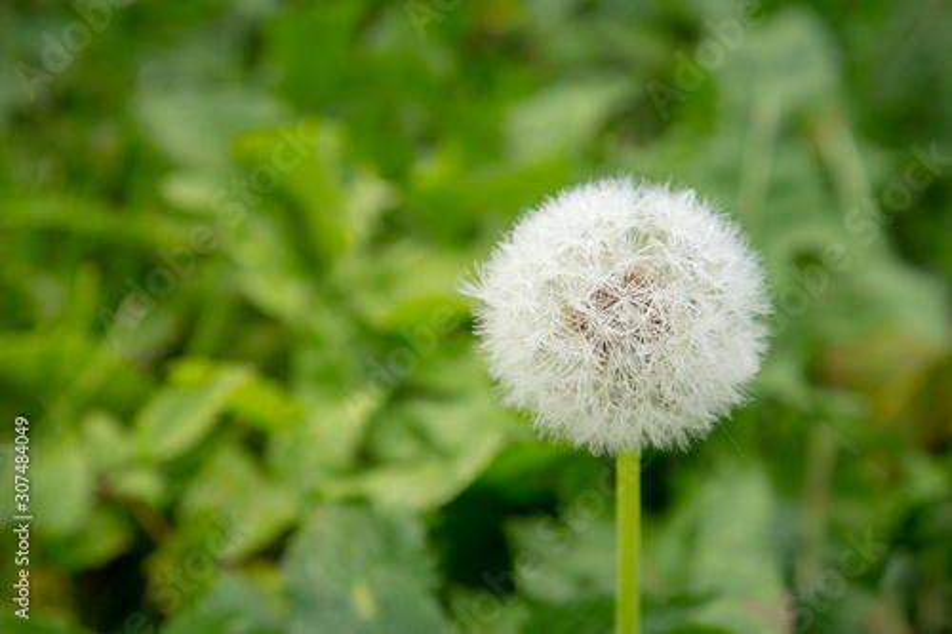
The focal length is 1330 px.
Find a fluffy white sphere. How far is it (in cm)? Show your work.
Location: (621, 317)
Edge pixels: (465, 290), (762, 324)
Apparent size = √((762 − 465)² + (324 − 290)²) = 299 px
Real size ≈ 4.6 cm
Distance from the camera = focal length × real size ÷ apparent size = 1330 × 4.6 ÷ 299 = 20.5 cm
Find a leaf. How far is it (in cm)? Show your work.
Location: (427, 455)
Edge pixels: (332, 497), (505, 414)
Apparent size = √((505 − 332)² + (497 − 414)²) = 192 px
Real size ≈ 4.1 cm
Distance from the camera = focal length × real size ÷ apparent size = 1330 × 4.1 ÷ 192 = 28.4 cm
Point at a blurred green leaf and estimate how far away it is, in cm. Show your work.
Location: (183, 414)
Edge pixels: (138, 448), (248, 370)
Apparent size = √((248 − 138)² + (448 − 370)²) = 135 px
Real size ≈ 2.9 cm
Distance from the camera = focal length × real size ÷ apparent size = 1330 × 2.9 ÷ 135 = 28.6 cm
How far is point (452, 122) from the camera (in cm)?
36.0
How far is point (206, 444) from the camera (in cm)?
29.3
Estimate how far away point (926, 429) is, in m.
0.300
